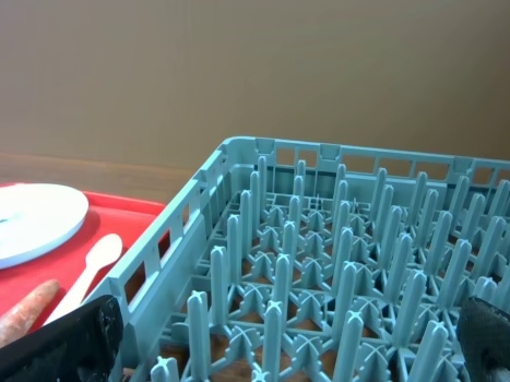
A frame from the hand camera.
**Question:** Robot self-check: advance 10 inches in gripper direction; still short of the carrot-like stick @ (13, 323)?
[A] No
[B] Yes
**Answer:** [A]

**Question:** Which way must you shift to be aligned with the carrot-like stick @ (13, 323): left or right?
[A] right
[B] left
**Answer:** [B]

